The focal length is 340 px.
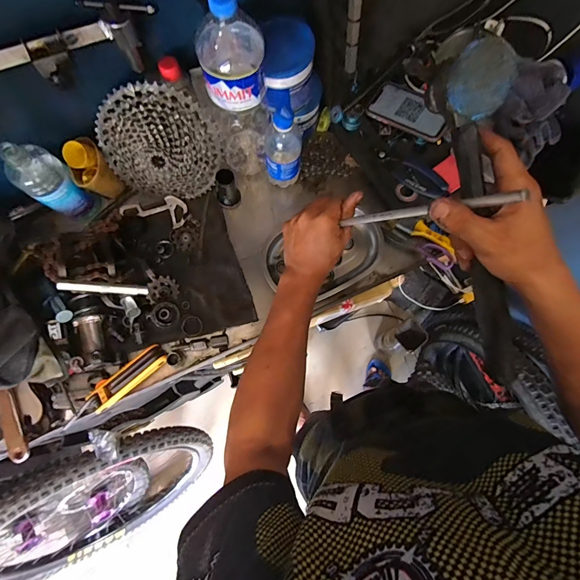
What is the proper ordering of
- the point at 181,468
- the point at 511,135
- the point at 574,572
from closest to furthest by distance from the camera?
the point at 574,572, the point at 511,135, the point at 181,468

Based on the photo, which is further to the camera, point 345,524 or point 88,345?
point 88,345

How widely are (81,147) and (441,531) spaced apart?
0.678 metres

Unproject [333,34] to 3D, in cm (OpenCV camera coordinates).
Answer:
(7.1, -41.9, 56.8)

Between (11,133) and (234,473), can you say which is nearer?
(234,473)

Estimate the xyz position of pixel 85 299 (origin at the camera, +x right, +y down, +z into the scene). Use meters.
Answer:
(-0.341, 0.017, 0.571)

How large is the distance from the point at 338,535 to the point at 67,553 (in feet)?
4.422

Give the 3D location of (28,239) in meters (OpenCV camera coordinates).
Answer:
(-0.477, -0.091, 0.631)

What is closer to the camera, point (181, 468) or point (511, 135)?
point (511, 135)

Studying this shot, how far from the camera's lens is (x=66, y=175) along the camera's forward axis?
566 mm

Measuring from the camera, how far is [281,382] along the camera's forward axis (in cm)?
40.1

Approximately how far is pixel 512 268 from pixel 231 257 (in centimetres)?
45.2

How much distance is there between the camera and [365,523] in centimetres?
22.9

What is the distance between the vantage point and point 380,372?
4.433 ft

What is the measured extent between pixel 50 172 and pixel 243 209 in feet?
1.031

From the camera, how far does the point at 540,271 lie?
11.68 inches

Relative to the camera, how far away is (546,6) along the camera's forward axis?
1.992ft

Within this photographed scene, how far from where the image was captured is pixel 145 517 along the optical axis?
1234 millimetres

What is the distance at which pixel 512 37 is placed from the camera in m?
0.675

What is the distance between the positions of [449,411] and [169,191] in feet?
1.923

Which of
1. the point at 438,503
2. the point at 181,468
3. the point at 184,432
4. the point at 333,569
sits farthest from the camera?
the point at 181,468

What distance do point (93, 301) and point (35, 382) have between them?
15.0cm

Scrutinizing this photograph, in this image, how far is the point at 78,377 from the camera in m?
0.581
